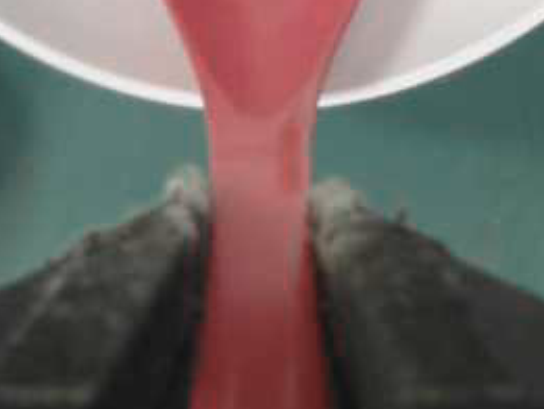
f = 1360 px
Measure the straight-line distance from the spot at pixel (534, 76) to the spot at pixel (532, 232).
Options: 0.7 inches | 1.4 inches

1.4 inches

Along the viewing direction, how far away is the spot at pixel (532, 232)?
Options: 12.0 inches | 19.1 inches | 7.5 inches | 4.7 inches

12.0 inches

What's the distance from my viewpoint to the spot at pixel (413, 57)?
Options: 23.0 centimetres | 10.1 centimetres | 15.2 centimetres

23.0 centimetres

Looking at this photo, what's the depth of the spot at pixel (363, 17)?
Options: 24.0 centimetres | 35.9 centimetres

24.0 centimetres

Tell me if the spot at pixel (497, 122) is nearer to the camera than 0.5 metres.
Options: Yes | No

Yes

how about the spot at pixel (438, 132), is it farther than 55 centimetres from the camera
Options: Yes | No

No

